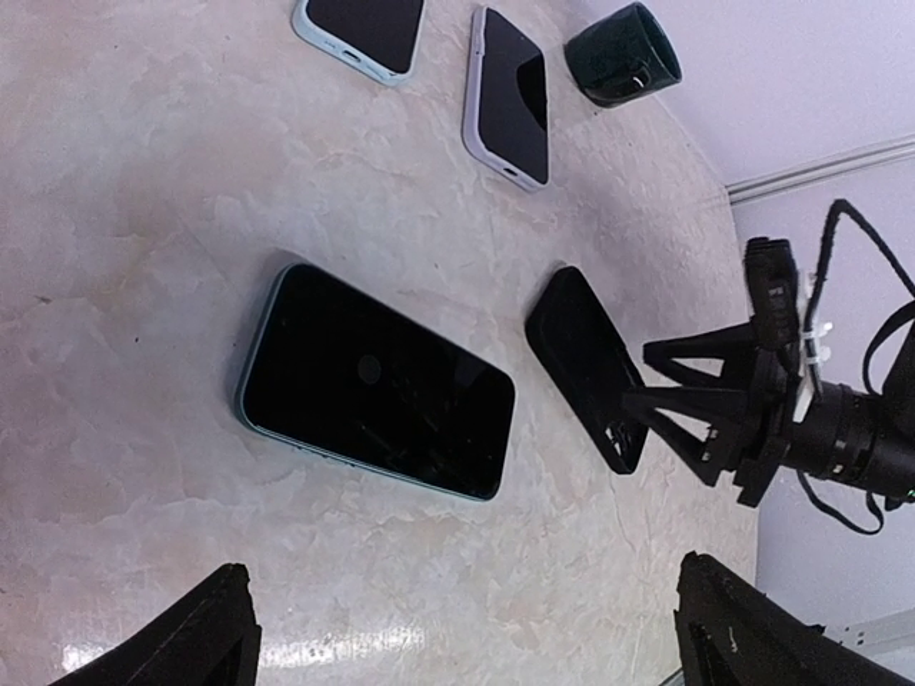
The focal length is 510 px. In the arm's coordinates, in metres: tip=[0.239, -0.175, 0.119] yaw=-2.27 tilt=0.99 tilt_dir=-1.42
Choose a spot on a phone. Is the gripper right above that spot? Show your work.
Phone: at (348, 382)
Going straight down, the gripper lands at: (253, 528)
Gap right in the image ≈ 0.037 m
Gap up in the image ≈ 0.060 m
Image right, in the arm's axes = (cos(yaw), sin(yaw)) = (cos(-2.27), sin(-2.27)) = (-0.644, -0.765)
Image up, in the arm's axes = (-sin(yaw), cos(yaw)) = (0.765, -0.644)
Move = gap right * image right + gap up * image up = 0.037 * (-0.644, -0.765) + 0.060 * (0.765, -0.644) = (0.022, -0.067) m
Goal = tip + move = (0.239, -0.175) + (0.022, -0.067) = (0.261, -0.242) m
Length of the move = sqrt(0.022^2 + (-0.067)^2) = 0.071 m
Lined up (within 0.02 m)? 0.071 >= 0.02, so no
